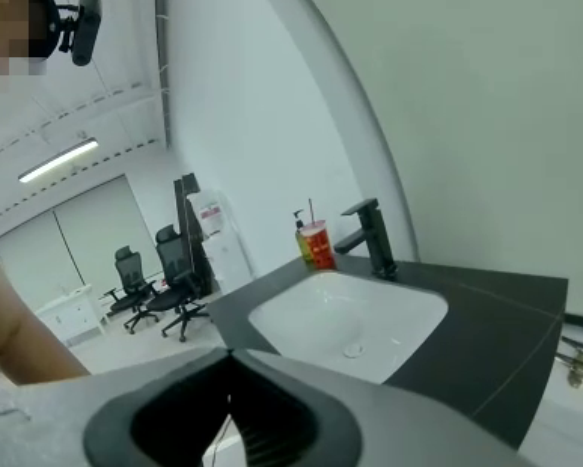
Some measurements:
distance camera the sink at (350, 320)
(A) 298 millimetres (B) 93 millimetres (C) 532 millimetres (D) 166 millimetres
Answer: (C)
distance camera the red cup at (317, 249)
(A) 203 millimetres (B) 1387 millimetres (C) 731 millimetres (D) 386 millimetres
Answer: (C)
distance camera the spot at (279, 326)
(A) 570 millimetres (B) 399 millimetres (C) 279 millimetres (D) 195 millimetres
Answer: (A)
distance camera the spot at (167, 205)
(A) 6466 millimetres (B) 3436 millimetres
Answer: (B)
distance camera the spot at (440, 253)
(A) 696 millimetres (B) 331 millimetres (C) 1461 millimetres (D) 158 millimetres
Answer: (A)
